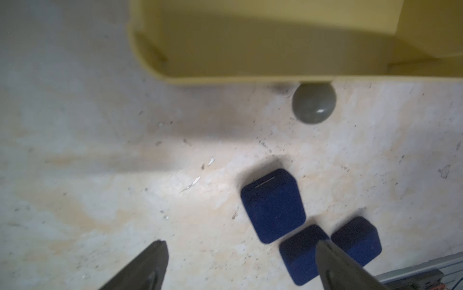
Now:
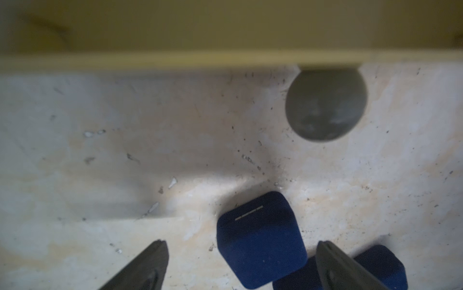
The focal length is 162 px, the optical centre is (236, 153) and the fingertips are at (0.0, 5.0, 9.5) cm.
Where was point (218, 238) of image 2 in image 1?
[243, 201]
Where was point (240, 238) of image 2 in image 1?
[259, 198]
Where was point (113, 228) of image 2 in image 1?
[165, 198]
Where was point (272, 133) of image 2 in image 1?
[279, 125]
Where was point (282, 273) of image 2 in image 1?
[288, 230]
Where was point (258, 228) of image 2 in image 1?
[272, 190]
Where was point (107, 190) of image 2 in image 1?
[166, 166]
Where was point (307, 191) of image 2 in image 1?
[303, 169]
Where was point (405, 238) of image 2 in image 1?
[377, 211]
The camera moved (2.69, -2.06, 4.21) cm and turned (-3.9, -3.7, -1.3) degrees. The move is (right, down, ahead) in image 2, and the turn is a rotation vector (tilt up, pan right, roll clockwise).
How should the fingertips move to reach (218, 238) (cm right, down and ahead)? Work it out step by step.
In image 1: (243, 201)
Lens distortion: small
Corrected for the turn = (243, 201) rotated by (3.9, 3.7, 1.3) degrees = (252, 190)
Disparity in y = 190 - 238 = -48 px
Pixels from centre = 190 - 153 = 37 px
Depth = (focal length * move down - pixels from centre * move ahead) / disparity = (162 * (-2.06) - 37 * 4.21) / (-48) = (-333.72 - 155.77) / (-48) = -489.49 / (-48) = 10.2 cm
Right of the camera ≈ -1.1 cm
Down from the camera ≈ 5.0 cm
From the fingertips = (right, down, depth) - fingertips = (-1.1, 5.0, 10.2) - (0.0, 5.0, 9.5) = (-1.1, 0.0, 0.7) cm
Between the fingers? maybe
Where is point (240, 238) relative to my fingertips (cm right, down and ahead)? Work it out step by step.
In image 1: (259, 198)
Lens distortion: small
Corrected for the turn = (259, 198) rotated by (3.9, 3.7, 1.3) degrees = (268, 187)
Disparity in y = 187 - 238 = -51 px
Pixels from centre = 187 - 153 = 34 px
Depth = (focal length * move down - pixels from centre * move ahead) / disparity = (162 * (-2.06) - 34 * 4.21) / (-51) = (-333.72 - 143.14) / (-51) = -476.86 / (-51) = 9.4 cm
Right of the camera ≈ 0.2 cm
Down from the camera ≈ 4.6 cm
From the fingertips = (right, down, depth) - fingertips = (0.2, 4.6, 9.4) - (0.0, 5.0, 9.5) = (0.2, -0.4, -0.1) cm
Between the fingers? yes
